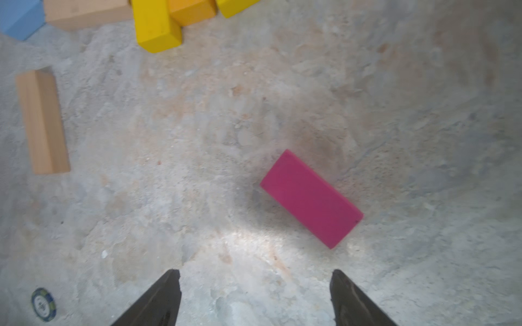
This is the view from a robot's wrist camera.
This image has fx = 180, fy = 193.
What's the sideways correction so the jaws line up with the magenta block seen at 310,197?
Right by 0.036 metres

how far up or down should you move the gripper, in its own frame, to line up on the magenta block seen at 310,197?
Up by 0.022 metres

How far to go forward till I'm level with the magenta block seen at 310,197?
0.035 metres

